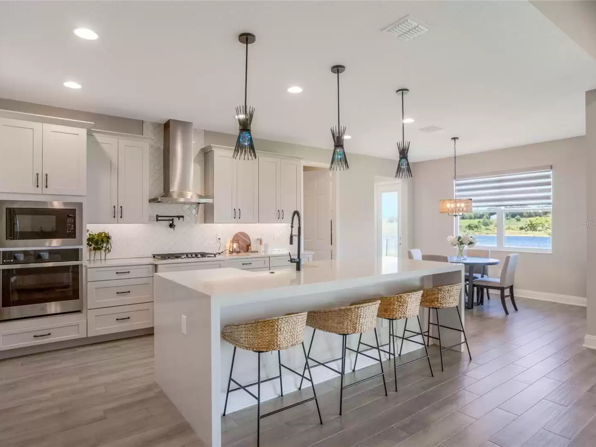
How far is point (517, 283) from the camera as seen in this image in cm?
685

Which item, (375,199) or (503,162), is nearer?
(503,162)

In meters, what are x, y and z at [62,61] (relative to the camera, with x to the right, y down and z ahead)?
(-1.94, -1.34, 3.04)

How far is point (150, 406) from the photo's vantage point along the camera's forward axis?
269 centimetres

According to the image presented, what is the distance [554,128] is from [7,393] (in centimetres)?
704

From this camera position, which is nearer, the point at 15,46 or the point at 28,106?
the point at 15,46

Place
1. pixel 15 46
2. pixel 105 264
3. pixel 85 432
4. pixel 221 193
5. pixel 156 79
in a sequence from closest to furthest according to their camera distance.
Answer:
pixel 85 432 → pixel 15 46 → pixel 156 79 → pixel 105 264 → pixel 221 193

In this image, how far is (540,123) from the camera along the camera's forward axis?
17.3 ft

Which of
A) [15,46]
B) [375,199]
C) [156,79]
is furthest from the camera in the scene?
[375,199]

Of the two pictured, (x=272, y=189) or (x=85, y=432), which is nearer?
(x=85, y=432)

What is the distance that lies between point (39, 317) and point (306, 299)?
2.79 m

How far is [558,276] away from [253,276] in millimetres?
5748

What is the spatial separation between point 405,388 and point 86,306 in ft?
10.8

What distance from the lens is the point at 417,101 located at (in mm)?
4225

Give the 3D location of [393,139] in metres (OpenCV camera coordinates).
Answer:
(1.52, -1.34, 6.12)

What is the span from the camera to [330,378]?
10.5 ft

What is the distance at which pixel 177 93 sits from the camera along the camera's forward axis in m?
3.83

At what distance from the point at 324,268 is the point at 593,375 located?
247 cm

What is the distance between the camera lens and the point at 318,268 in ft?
10.8

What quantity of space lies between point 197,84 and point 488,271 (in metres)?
6.10

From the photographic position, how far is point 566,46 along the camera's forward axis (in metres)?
2.97

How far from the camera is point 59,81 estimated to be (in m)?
3.47

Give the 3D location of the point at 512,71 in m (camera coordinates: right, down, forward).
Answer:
(1.89, -1.34, 3.40)
